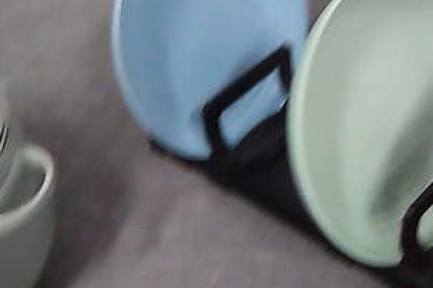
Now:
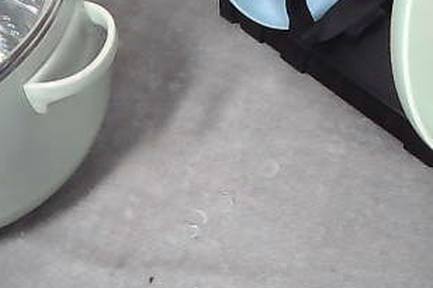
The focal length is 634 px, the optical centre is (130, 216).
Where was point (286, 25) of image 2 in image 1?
[208, 155]
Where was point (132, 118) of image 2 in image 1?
[79, 245]
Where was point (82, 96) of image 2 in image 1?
[28, 229]
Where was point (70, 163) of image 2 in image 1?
out of view
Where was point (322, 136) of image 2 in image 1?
[253, 247]
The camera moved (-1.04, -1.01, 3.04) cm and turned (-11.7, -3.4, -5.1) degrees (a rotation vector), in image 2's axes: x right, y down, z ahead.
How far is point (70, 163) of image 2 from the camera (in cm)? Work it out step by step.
Match in image 1: out of view, so can't triangulate
Depth by eye ≈ 43.4 cm
